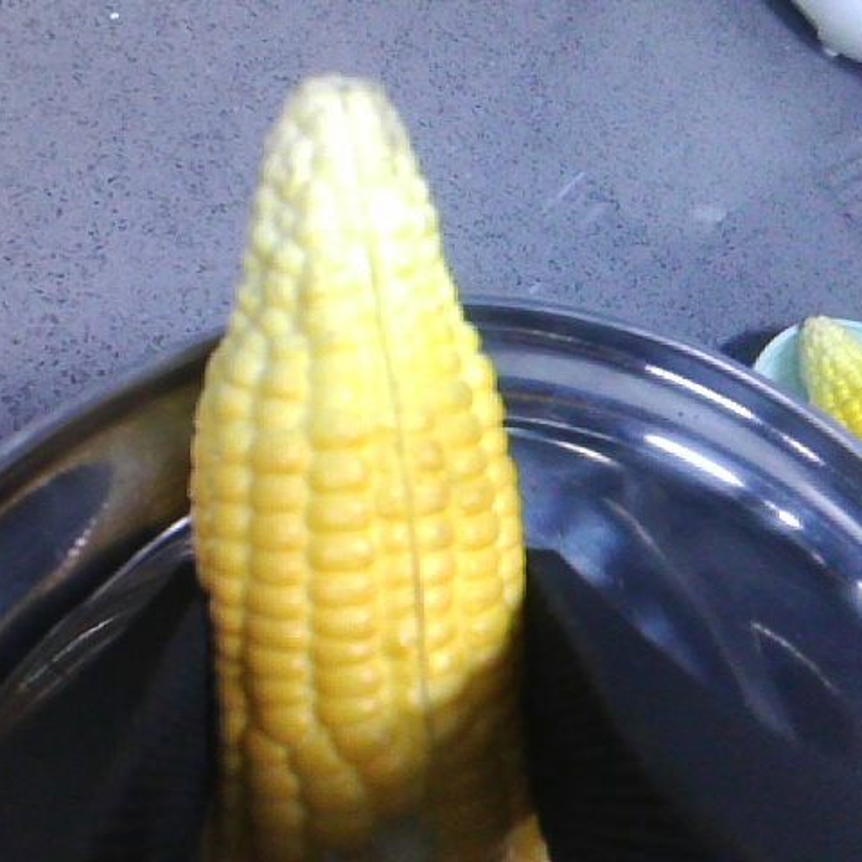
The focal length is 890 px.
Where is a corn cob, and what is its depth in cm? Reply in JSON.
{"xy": [356, 512], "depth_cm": 9.1}
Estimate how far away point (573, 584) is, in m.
0.10
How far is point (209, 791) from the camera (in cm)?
6.8
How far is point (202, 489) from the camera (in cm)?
10.0
